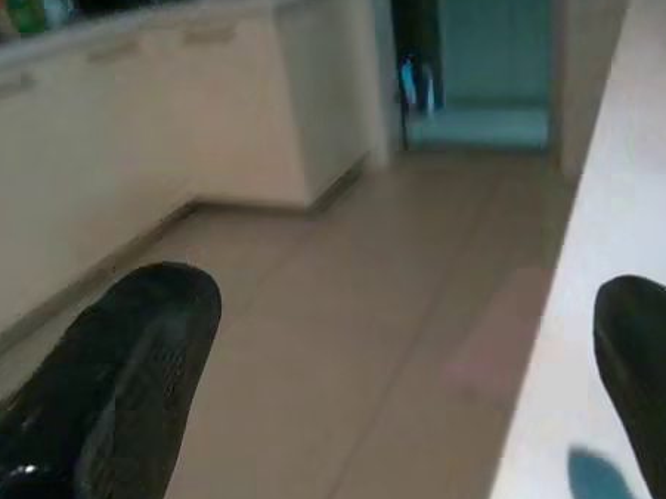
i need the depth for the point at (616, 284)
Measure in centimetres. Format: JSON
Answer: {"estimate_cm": 9.9}
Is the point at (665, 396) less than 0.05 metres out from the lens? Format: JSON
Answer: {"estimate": false}
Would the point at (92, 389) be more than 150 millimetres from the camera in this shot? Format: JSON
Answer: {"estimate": false}
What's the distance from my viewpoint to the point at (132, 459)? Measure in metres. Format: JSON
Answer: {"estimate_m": 0.070}
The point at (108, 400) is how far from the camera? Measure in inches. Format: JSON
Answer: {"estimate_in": 2.5}
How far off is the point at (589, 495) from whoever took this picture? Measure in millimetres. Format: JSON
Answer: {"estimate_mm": 176}
